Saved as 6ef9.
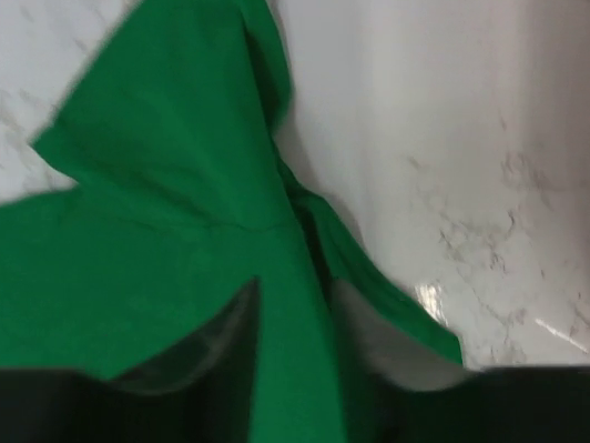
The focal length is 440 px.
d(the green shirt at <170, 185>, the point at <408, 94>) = 140 mm.
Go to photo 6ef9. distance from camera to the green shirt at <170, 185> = 244 mm.
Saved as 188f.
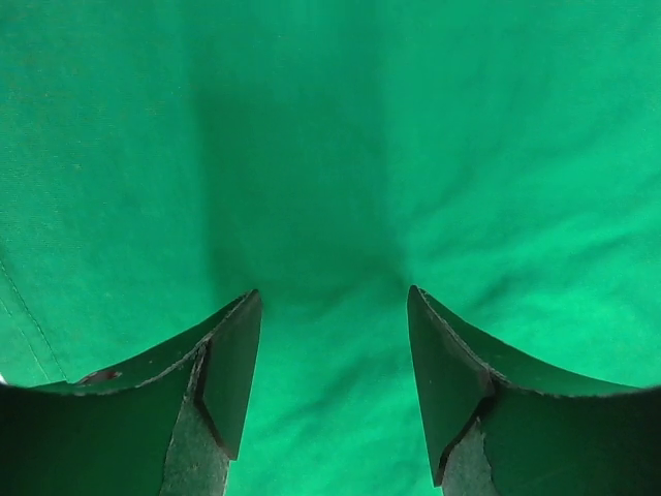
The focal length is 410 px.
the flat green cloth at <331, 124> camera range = 127 mm.
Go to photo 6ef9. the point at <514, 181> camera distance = 225 mm.
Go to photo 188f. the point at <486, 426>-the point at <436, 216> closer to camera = The point at <486, 426>.
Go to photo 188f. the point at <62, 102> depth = 120 mm.
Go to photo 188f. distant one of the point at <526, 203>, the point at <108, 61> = The point at <526, 203>.
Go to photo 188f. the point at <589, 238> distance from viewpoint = 147 mm.
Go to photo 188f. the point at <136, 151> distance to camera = 126 mm.
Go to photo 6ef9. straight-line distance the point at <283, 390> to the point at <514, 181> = 168 mm.
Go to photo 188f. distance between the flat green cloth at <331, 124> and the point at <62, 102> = 81 mm.
